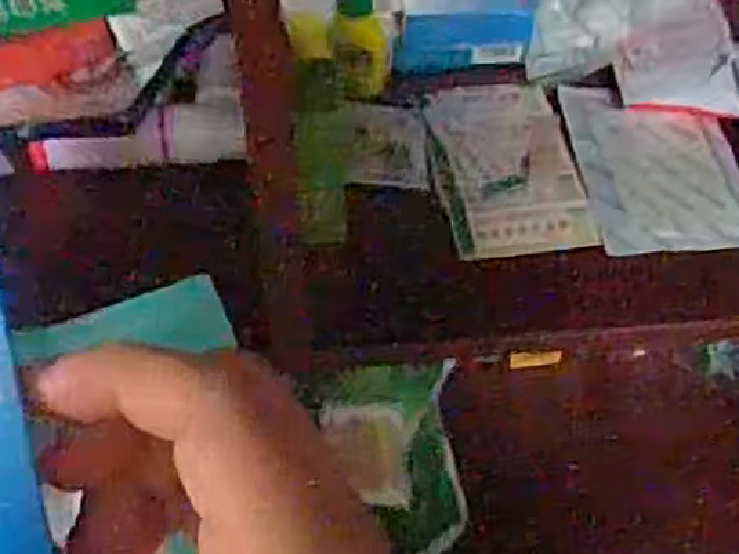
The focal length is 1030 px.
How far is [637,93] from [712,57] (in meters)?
0.051

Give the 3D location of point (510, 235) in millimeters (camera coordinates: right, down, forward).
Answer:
(81, -23, 586)

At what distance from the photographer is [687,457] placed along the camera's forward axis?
733 mm

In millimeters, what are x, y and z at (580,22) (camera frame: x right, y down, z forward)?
(139, -166, 679)

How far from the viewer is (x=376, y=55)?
0.650 meters

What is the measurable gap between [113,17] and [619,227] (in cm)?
32.1

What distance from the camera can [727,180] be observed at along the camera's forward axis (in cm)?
62.0

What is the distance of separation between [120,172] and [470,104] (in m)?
0.217

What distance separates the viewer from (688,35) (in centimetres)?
66.5

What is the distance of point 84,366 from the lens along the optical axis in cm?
19.4

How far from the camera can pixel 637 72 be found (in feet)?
2.150

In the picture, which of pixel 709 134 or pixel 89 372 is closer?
pixel 89 372

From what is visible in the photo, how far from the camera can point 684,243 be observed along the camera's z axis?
590mm

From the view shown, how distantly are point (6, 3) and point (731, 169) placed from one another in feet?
1.421

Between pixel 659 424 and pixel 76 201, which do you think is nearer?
pixel 76 201

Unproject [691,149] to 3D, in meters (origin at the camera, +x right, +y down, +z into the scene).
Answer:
(0.201, -0.079, 0.637)

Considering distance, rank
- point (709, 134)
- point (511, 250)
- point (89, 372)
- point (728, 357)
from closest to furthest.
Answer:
point (89, 372) < point (511, 250) < point (709, 134) < point (728, 357)

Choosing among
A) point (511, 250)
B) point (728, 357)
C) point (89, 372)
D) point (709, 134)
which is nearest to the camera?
point (89, 372)

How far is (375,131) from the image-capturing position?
0.633 metres

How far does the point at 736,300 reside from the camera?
71.7 centimetres

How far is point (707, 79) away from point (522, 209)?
6.29 inches

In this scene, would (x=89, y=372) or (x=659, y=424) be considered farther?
(x=659, y=424)

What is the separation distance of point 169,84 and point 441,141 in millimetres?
162
